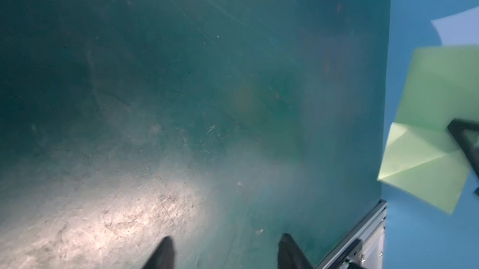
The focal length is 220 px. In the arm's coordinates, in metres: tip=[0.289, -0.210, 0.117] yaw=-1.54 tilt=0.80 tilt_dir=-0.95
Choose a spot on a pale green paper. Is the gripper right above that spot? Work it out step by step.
Pale green paper: at (454, 74)
Going straight down, the gripper lands at: (136, 173)
Error right in the image ≈ 0.348 m
Error up in the image ≈ 0.080 m
Image right, in the arm's axes = (cos(yaw), sin(yaw)) = (cos(-1.54), sin(-1.54)) = (0.031, -1.000)
Image up, in the arm's axes = (-sin(yaw), cos(yaw)) = (1.000, 0.031)
Move = error right × image right + error up × image up = 0.348 × (0.031, -1.000) + 0.080 × (1.000, 0.031) = (0.091, -0.346) m
Goal = tip + move = (0.289, -0.210) + (0.091, -0.346) = (0.380, -0.556) m
Distance to move = √(0.091² + (-0.346)²) = 0.358 m
Lined up (within 0.02 m)? 0.358 ≥ 0.02, so no
